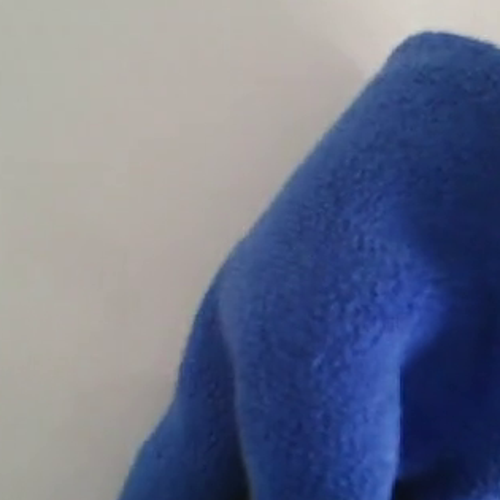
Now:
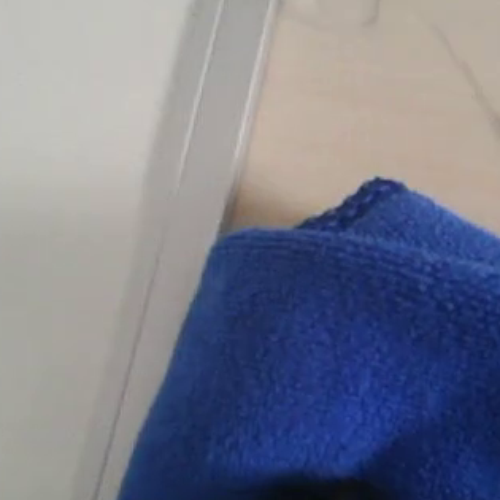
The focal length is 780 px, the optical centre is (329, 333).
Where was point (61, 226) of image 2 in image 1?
out of view
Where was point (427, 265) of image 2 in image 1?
moved
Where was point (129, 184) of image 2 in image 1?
out of view
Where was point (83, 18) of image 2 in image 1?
out of view
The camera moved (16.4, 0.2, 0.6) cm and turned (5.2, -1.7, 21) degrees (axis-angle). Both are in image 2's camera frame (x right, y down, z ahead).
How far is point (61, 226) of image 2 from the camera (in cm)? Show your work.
In image 1: out of view, so can't triangulate
Depth ≈ 14.6 cm
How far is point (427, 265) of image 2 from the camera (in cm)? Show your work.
In image 1: it moved, so can't triangulate
Depth ≈ 10.8 cm
